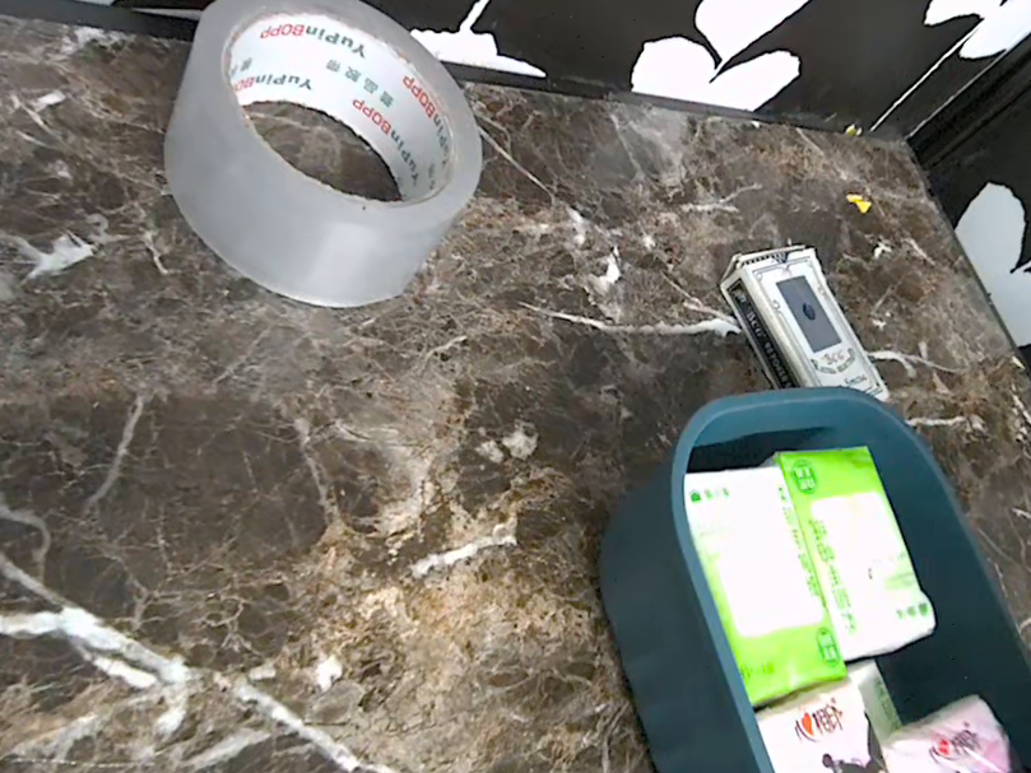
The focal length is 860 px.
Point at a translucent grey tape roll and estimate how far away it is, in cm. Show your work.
Pixel: (296, 43)
Opposite edges: (230, 264), (392, 22)
Size in pixels = sqrt((392 - 230)^2 + (264 - 22)^2) = 291 px
Physical size: about 10.6 cm
Depth = focal length * physical size / size in pixels = 860 * 10.6 / 291 = 31.3 cm
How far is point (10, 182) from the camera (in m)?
0.26
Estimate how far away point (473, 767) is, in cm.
26.6
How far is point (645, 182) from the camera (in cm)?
45.4
